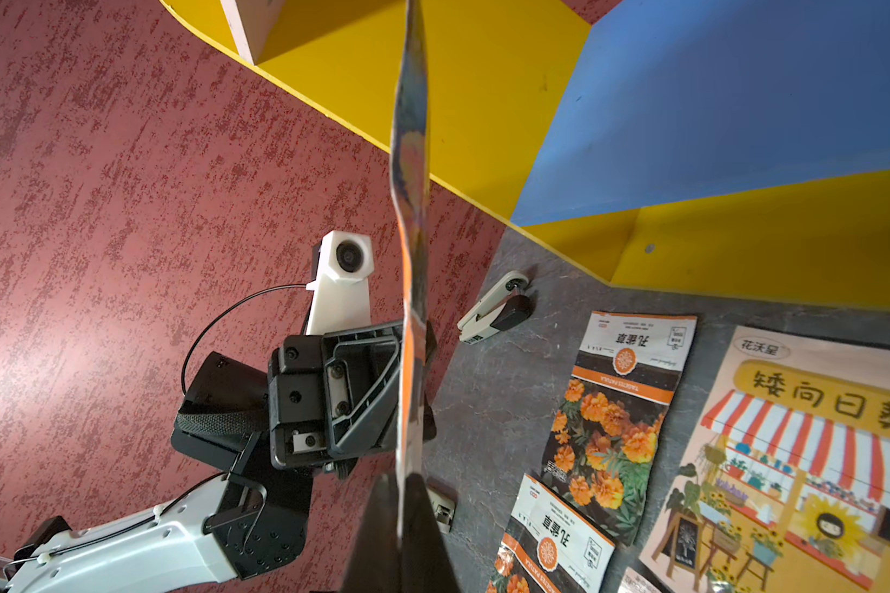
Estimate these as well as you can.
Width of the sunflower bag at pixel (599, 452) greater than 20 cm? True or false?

false

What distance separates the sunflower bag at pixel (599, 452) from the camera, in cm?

32 cm

